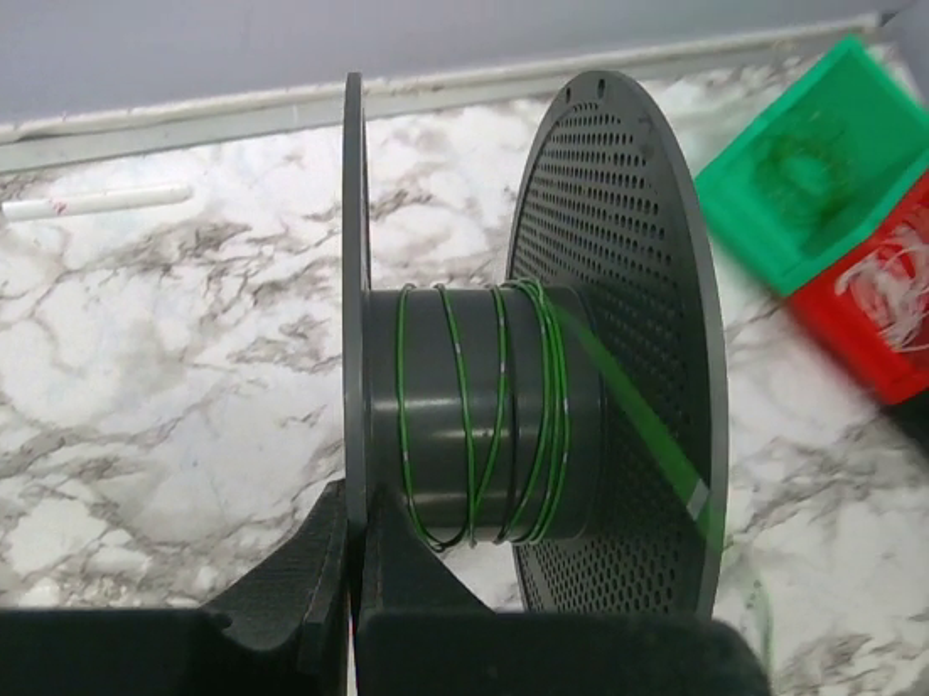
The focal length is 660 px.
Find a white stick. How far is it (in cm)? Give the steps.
Location: (95, 204)
Edges: (4, 213), (193, 191)
Apparent size = √((193 - 4)² + (213 - 191)²) = 190 px
True size ≈ 12.7 cm
Distance = focal length × true size / apparent size = 660 × 12.7 / 190 = 44.1 cm
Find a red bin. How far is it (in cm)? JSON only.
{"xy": [897, 321], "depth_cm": 56.6}
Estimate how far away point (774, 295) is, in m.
0.56
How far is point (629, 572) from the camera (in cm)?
15.3
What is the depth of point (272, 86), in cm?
51.3
